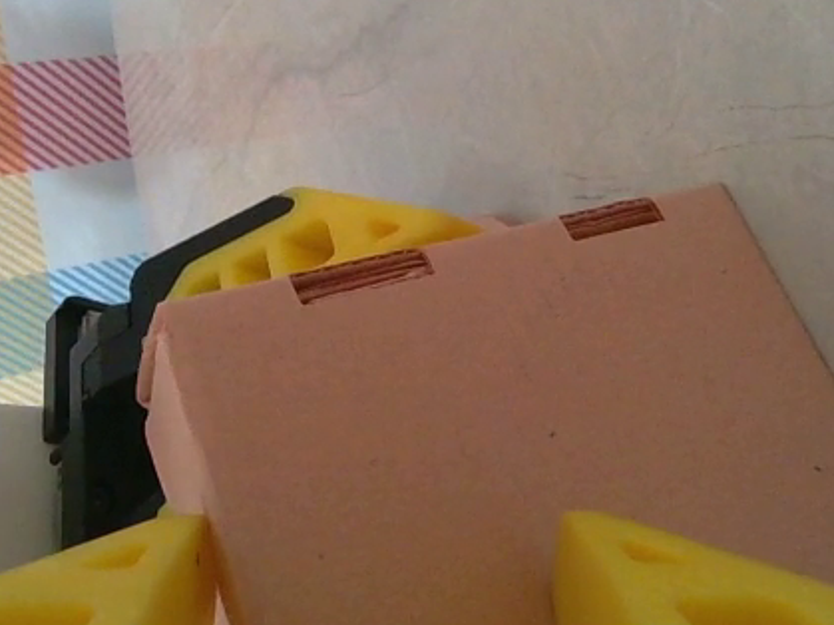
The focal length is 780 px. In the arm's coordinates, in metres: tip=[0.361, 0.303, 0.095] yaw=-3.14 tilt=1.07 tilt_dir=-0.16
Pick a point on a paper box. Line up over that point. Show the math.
Paper box: pixel (540, 438)
Going straight down, the gripper lands at: (383, 554)
Error right in the image ≈ -0.001 m
Error up in the image ≈ 0.007 m
Image right, in the arm's axes = (cos(yaw), sin(yaw)) = (cos(-3.14), sin(-3.14)) = (-1.000, -0.002)
Image up, in the arm's axes = (-sin(yaw), cos(yaw)) = (0.002, -1.000)
Move = error right × image right + error up × image up = -0.001 × (-1.000, -0.002) + 0.007 × (0.002, -1.000) = (0.001, -0.007) m
New position = tip + move = (0.361, 0.303) + (0.001, -0.007) = (0.362, 0.296) m
Length of the move = √(0.001² + (-0.007)²) = 0.007 m
Already lined up (within 0.02 m)? 0.007 < 0.02, so yes
